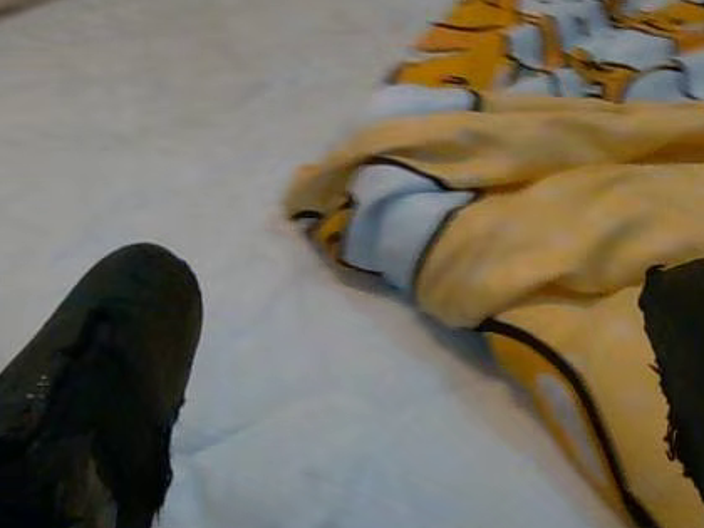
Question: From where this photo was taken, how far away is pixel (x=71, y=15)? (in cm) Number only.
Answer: 100.6

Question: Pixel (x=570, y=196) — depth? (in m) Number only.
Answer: 0.329

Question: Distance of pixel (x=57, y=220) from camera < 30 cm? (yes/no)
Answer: no

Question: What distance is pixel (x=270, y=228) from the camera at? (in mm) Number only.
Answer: 462

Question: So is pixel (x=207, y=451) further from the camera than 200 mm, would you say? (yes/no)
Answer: yes

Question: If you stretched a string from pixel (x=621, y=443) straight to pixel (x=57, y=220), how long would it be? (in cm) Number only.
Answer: 43.4

